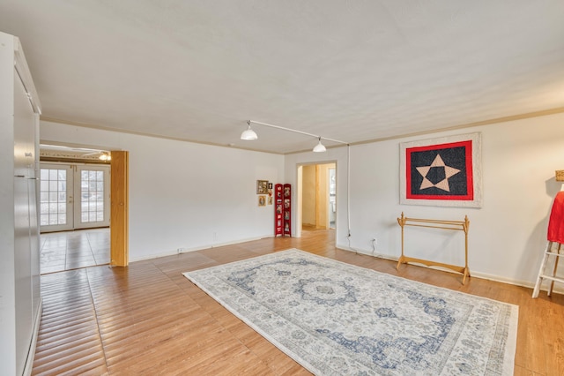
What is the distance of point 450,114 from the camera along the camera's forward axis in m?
3.49

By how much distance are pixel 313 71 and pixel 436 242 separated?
3.92 metres

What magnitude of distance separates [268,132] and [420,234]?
3531mm

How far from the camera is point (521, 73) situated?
2.26 m

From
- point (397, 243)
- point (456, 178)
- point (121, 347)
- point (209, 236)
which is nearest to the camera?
point (121, 347)

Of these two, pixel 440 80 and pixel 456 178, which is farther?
pixel 456 178

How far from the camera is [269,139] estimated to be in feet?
17.2

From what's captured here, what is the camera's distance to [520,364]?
198 centimetres

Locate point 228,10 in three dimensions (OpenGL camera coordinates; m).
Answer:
(-0.33, 1.10, -1.48)

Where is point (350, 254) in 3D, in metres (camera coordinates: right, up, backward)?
(1.52, -1.48, -5.30)

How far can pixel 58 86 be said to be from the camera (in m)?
2.66

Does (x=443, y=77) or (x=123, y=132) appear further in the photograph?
(x=123, y=132)

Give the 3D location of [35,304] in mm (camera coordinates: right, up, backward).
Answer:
(-2529, -1199, -2451)

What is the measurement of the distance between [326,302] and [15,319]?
2783 millimetres

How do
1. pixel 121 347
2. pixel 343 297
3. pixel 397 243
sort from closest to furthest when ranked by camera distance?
pixel 121 347 < pixel 343 297 < pixel 397 243

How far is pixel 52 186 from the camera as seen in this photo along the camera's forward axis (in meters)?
7.88

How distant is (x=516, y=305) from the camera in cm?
295

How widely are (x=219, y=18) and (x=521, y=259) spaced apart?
16.3 ft

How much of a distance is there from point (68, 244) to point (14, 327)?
19.8ft

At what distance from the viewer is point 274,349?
2.19 meters

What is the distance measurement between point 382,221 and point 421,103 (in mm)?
2776

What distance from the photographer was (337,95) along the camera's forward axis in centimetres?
283
